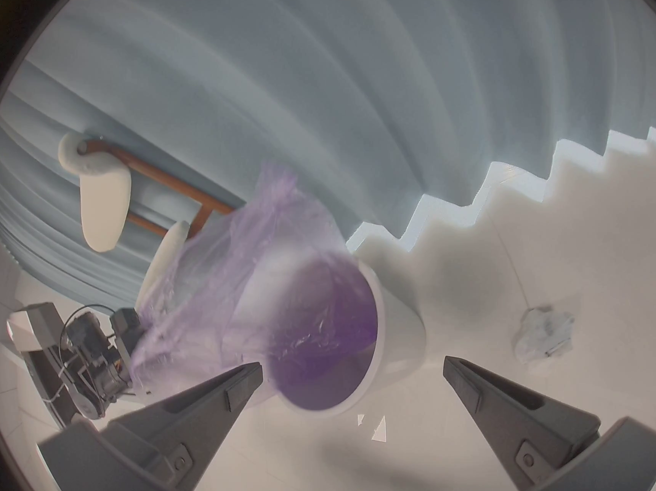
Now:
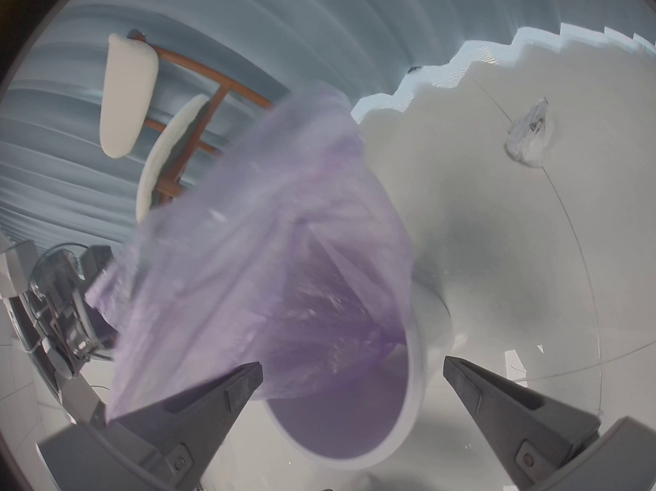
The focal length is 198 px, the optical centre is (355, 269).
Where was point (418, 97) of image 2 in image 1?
[427, 232]
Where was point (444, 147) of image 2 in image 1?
[448, 327]
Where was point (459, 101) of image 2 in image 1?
[474, 260]
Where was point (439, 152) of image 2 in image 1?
[441, 332]
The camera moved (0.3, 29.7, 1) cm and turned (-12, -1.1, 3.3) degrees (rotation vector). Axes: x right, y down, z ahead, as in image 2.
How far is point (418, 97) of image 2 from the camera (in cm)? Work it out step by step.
Same point in image 1: (427, 232)
Lens distortion: too large to triangulate
Depth ≈ 43.0 cm
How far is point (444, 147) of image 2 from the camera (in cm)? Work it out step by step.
Same point in image 1: (448, 327)
Lens distortion: too large to triangulate
Depth ≈ 37.0 cm
